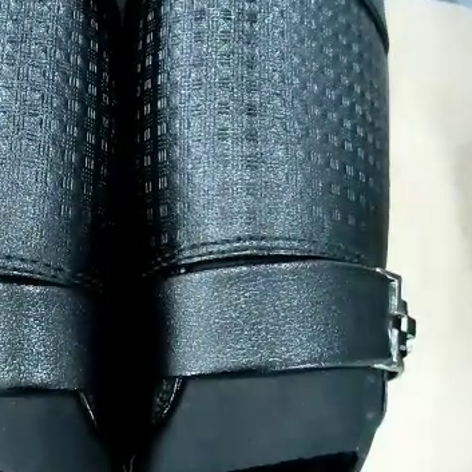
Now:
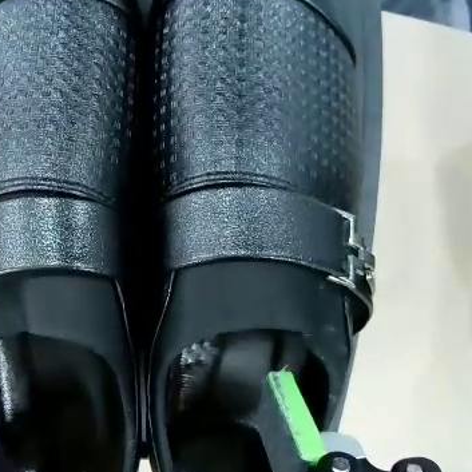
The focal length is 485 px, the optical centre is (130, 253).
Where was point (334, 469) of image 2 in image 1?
on the gripper
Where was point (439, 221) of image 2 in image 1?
[456, 218]
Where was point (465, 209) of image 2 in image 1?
out of view
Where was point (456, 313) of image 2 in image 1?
out of view
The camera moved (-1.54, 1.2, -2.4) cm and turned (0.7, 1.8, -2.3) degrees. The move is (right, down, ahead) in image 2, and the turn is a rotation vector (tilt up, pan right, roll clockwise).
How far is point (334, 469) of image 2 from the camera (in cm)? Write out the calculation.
Same point in image 1: it moves with the camera, so can't triangulate
Depth ≈ 8.8 cm
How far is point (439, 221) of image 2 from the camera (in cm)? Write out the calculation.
Same point in image 1: (456, 218)
Lens distortion: too large to triangulate
Depth ≈ 29.9 cm
